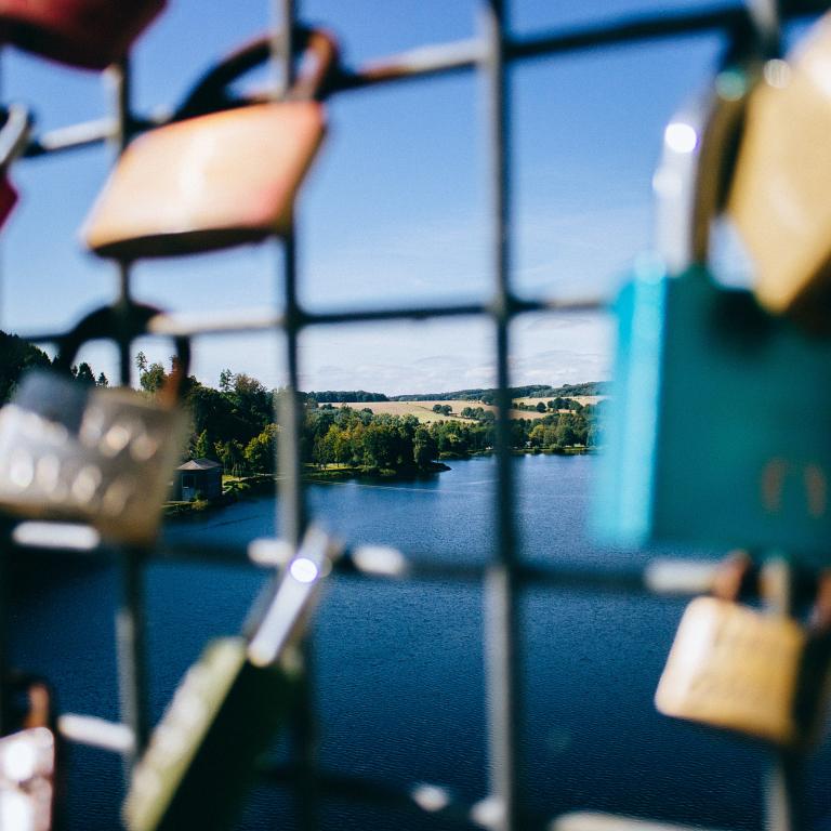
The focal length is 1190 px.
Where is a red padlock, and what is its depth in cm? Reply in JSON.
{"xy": [216, 163], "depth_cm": 21.4}
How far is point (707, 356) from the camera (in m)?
0.181
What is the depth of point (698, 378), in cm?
18.1
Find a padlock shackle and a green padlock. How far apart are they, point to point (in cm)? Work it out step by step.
Padlock shackle: pixel (698, 169), depth ≈ 18.5 cm
Green padlock: pixel (227, 710), depth ≈ 20.5 cm
Difference in the image plane ≈ 11.7 cm
Depth difference = 20.5 - 18.5 = 2.0 cm
Distance = √(difference in the image plane² + depth difference²) = √(11.7² + 2.0²) = 11.9 cm
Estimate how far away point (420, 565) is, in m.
0.222
